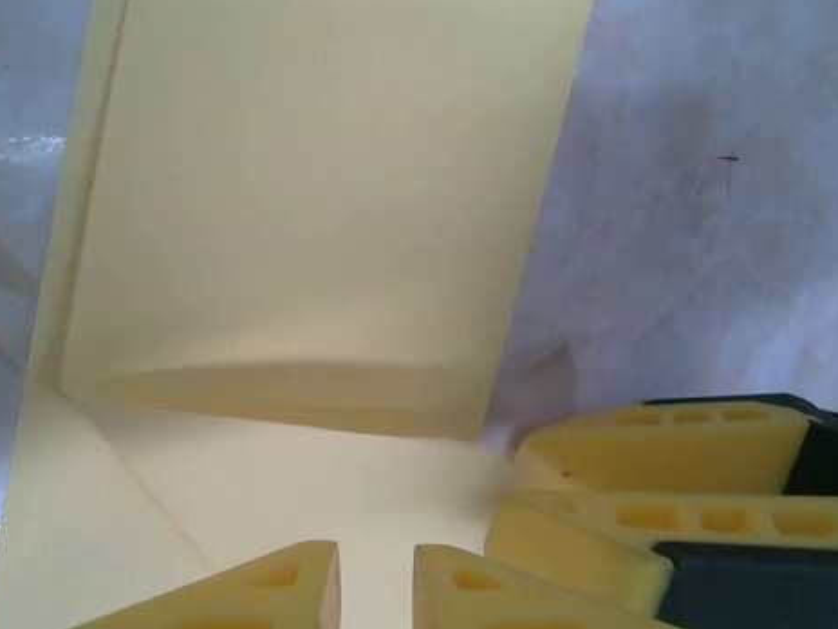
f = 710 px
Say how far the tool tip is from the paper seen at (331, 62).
approx. 3.3 in
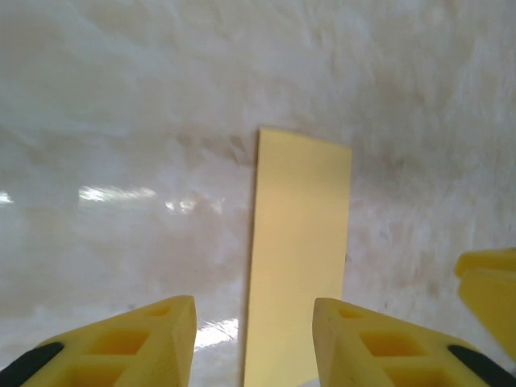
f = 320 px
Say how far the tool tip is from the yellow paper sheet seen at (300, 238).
approx. 6.1 in
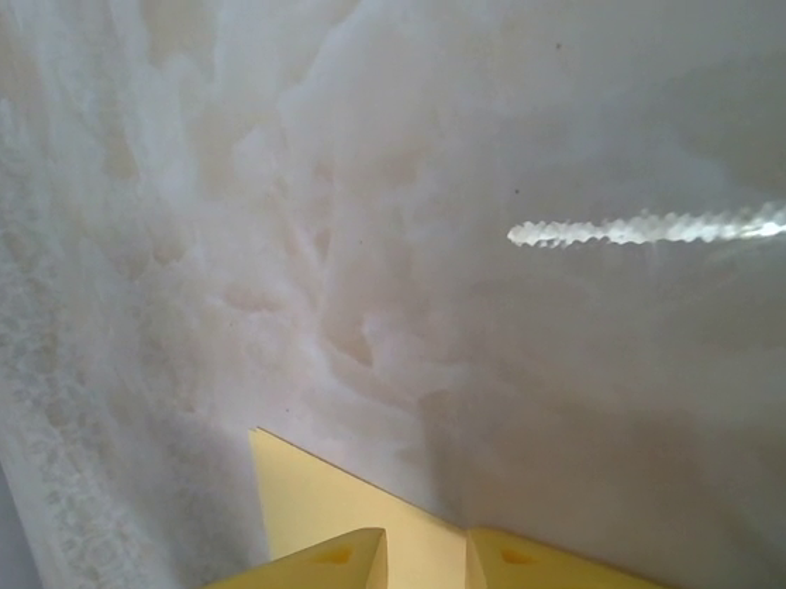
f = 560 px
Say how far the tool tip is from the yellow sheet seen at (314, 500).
approx. 1.6 in
